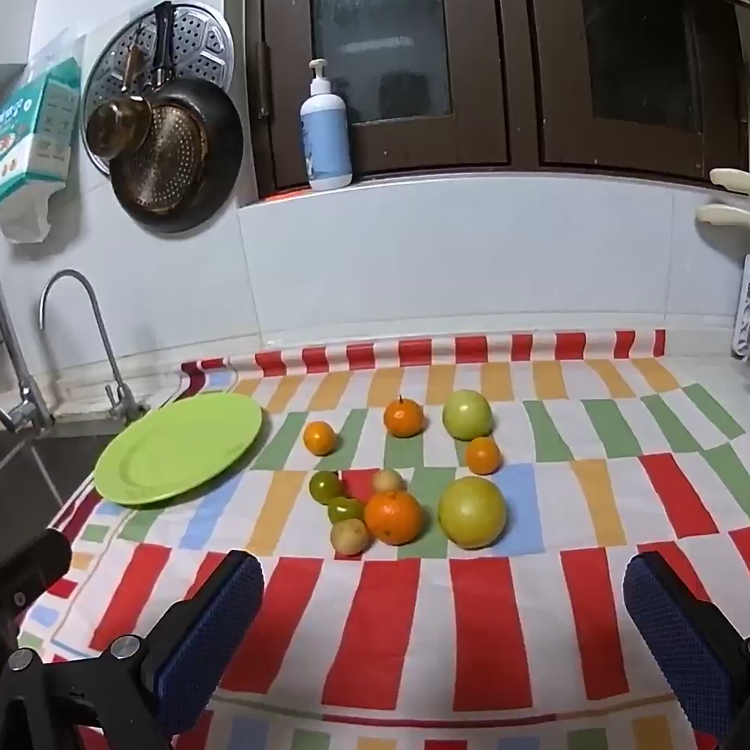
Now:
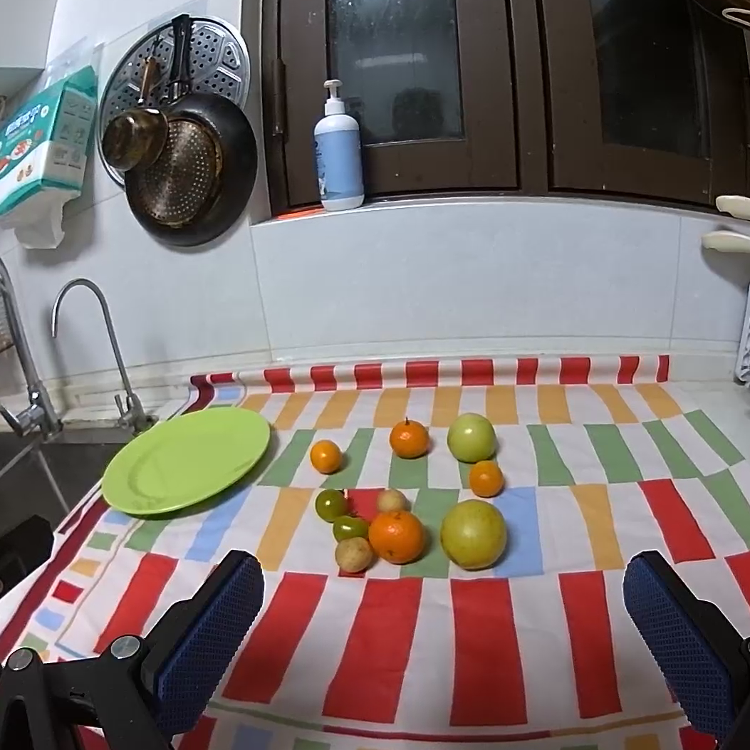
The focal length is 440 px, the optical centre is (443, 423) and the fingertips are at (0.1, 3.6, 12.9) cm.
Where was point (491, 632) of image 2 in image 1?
[492, 612]
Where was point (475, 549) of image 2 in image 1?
[474, 528]
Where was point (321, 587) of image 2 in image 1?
[317, 572]
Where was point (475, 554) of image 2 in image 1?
[474, 533]
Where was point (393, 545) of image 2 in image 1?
[390, 525]
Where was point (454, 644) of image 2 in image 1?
[455, 626]
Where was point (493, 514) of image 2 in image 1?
[492, 491]
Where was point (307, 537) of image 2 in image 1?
[301, 520]
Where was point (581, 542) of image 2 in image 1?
[582, 518]
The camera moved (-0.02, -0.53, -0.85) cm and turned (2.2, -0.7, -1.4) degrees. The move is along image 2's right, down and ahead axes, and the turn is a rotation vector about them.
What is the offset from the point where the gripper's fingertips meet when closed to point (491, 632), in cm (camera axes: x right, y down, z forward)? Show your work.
Match in image 1: (492, 612)
Lens distortion: too large to triangulate
Depth: about 26.5 cm
Right of the camera: about 3.1 cm
Down from the camera: about 13.7 cm
Offset = (right, down, depth) - fingertips = (3.1, 13.7, 26.5) - (0.1, 3.6, 12.9) = (3.0, 10.1, 13.6) cm
Would the fingertips close on that exact spot? no
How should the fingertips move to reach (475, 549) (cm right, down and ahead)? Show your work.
Match in image 1: (474, 528)
Lens distortion: small
Without the rotation = (474, 528) rotated by (-2.2, 0.7, 1.4) degrees = (477, 547)
Parallax in x = 477 - 475 = 2 px, too small to triangulate
Depth: about 29.8 cm
Right of the camera: about 2.2 cm
Down from the camera: about 8.8 cm
Offset = (right, down, depth) - fingertips = (2.2, 8.8, 29.8) - (0.1, 3.6, 12.9) = (2.1, 5.2, 16.9) cm
Would the fingertips close on that exact spot? no
